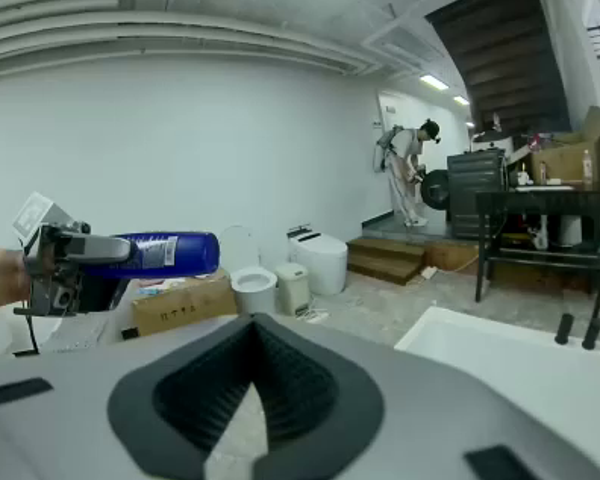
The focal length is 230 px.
Input: what's the real distance the bottle located at 156,253 to the spot at pixel 406,149
Measure in m.
Output: 3.17 meters
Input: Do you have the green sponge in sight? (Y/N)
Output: N
